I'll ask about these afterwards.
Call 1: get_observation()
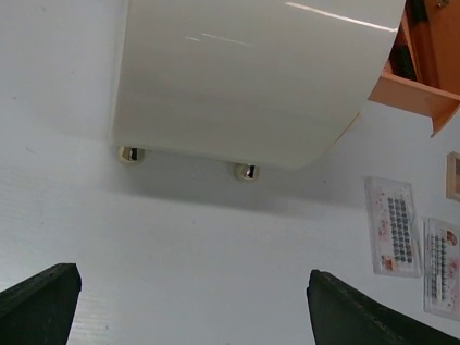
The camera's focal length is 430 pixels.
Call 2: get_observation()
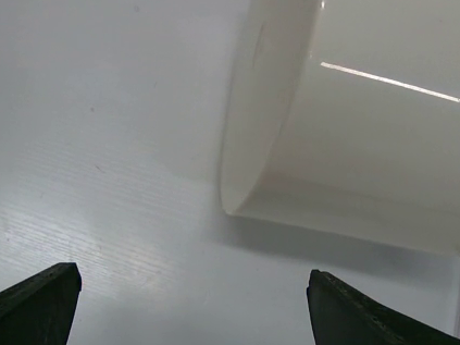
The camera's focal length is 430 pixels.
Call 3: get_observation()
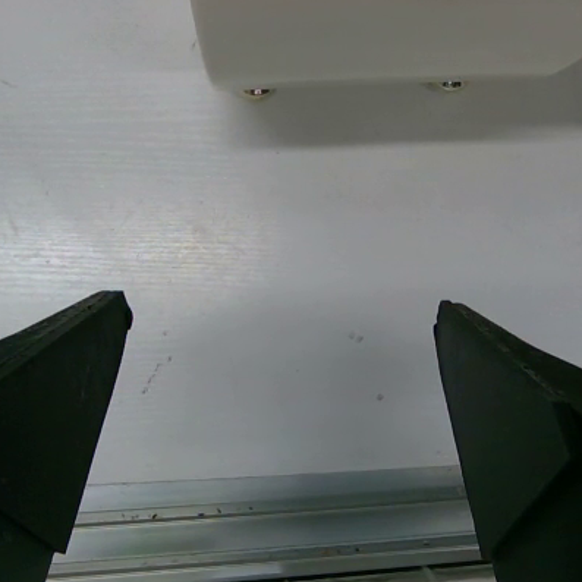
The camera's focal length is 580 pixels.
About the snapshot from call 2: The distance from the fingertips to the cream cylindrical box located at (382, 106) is 11.8 centimeters.
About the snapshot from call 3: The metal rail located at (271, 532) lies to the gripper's left.
